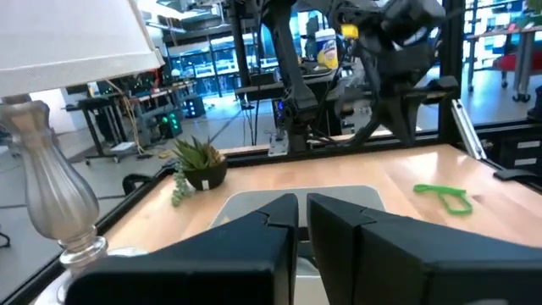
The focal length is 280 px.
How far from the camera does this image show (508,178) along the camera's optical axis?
1.508 feet

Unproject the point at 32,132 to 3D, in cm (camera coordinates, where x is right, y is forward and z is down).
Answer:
(-23.0, 25.9, -2.2)

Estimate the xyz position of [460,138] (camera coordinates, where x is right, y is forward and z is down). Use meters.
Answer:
(0.434, 0.631, -0.040)

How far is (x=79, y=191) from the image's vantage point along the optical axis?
0.946 ft

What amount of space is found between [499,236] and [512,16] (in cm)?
474.0

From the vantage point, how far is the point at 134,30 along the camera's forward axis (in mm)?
249

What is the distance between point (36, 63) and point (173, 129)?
4.44 m

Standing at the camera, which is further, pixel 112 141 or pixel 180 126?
pixel 180 126

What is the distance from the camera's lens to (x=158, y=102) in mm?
4415

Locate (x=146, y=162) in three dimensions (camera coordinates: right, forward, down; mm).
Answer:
(-1692, 3669, 88)

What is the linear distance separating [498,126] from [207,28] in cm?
447.8

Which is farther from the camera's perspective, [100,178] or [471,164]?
[100,178]

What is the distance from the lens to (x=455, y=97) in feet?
2.03

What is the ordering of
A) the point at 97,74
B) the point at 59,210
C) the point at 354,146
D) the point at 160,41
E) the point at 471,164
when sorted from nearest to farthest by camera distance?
the point at 97,74
the point at 59,210
the point at 471,164
the point at 354,146
the point at 160,41

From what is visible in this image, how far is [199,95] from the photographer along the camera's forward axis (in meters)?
4.54

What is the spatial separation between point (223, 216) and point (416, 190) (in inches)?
13.24

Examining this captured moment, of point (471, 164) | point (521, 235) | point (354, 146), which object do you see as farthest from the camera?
point (354, 146)

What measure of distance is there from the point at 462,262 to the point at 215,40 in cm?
477.1

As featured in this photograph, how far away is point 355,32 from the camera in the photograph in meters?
0.45

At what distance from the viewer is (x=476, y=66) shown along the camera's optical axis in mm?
3875

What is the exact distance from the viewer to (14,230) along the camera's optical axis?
94.04 inches

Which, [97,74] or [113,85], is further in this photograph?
[113,85]

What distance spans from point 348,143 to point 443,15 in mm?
355
